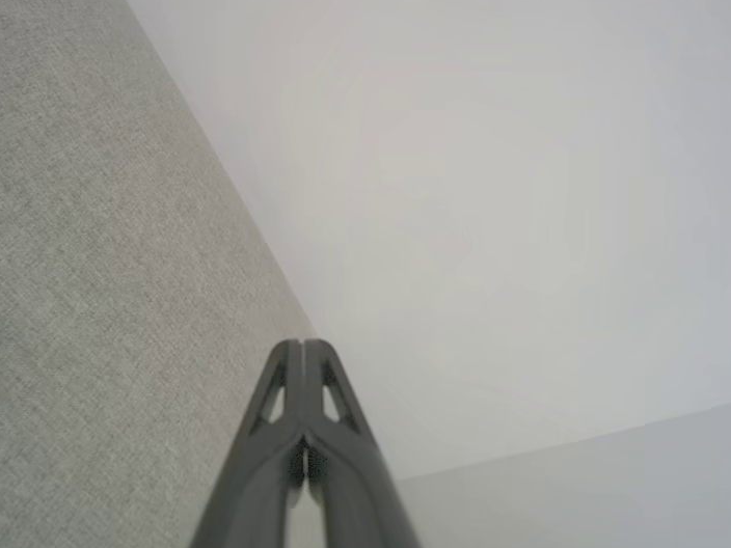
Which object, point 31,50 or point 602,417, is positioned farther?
point 602,417

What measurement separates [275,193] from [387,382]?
339 mm

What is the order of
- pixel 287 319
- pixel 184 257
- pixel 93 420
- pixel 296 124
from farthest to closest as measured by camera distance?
pixel 296 124
pixel 287 319
pixel 184 257
pixel 93 420

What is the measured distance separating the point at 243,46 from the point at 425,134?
0.219 metres

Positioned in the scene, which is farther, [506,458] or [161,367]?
[506,458]

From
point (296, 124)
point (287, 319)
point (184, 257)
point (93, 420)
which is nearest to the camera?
point (93, 420)

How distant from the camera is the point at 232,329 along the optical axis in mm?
303

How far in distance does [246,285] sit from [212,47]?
0.322m

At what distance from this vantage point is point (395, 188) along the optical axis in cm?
61.3

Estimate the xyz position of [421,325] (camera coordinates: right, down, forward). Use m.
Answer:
(0.073, 0.071, 0.717)

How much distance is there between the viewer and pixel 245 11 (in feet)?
1.678

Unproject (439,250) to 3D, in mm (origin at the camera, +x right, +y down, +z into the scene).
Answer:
(90, -29, 654)

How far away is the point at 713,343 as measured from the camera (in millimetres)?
673

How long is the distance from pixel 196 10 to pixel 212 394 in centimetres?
43.2

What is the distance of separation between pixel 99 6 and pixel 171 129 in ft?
0.284

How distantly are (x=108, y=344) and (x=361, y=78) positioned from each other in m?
0.427

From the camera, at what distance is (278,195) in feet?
2.039

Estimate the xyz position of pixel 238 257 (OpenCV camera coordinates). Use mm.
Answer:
(-91, -11, 352)

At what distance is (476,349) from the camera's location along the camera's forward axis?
730 millimetres

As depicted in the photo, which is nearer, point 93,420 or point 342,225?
point 93,420

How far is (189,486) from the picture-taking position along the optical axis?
22.1 cm

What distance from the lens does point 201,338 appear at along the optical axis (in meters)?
0.269

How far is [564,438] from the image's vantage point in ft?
2.628
